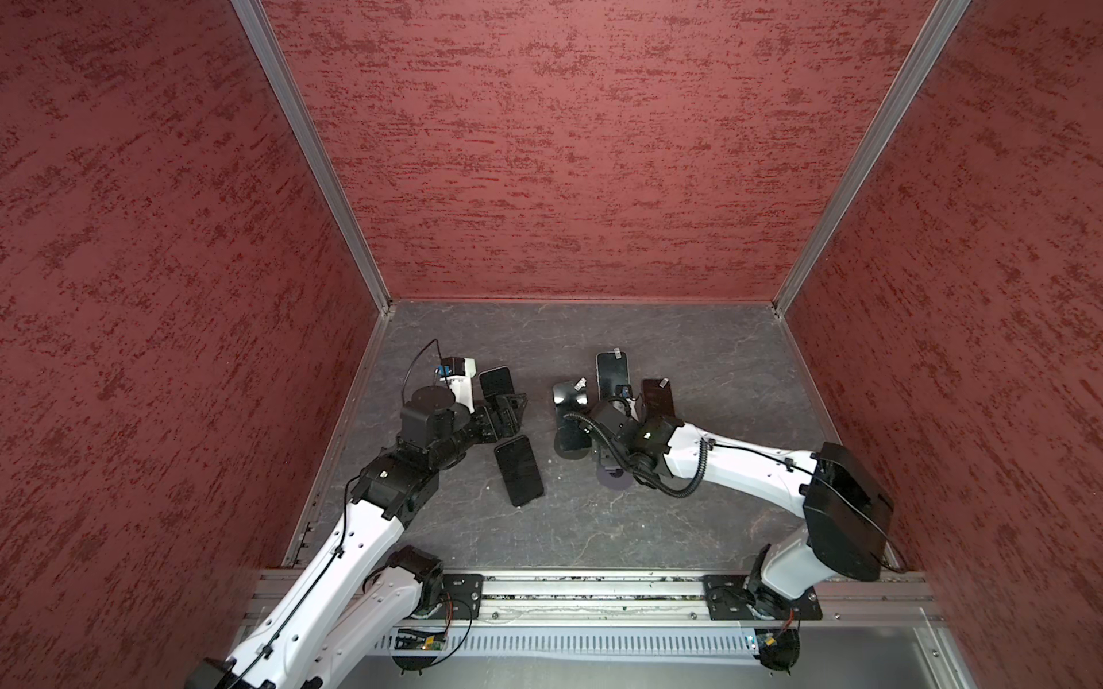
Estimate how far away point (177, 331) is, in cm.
60.1
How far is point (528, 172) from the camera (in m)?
0.95
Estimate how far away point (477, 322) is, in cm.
118.7
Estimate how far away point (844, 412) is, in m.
1.00
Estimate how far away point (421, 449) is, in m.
0.55
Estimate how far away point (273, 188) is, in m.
0.80
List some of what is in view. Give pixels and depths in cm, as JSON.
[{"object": "black phone", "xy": [492, 382], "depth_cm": 91.2}, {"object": "dark round centre stand", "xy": [574, 455], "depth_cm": 92.4}, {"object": "white slotted cable duct", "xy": [426, 645], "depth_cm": 72.9}, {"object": "aluminium front rail", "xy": [505, 595], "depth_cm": 77.0}]
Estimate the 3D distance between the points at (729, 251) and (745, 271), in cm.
9.6
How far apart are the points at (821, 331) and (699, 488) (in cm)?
79.8
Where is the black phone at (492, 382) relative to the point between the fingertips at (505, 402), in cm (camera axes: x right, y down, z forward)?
-5.2, -2.0, 15.9
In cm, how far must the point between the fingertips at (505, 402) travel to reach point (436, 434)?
20.5
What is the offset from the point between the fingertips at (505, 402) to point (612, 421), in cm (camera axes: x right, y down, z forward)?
18.3, 1.8, -9.1
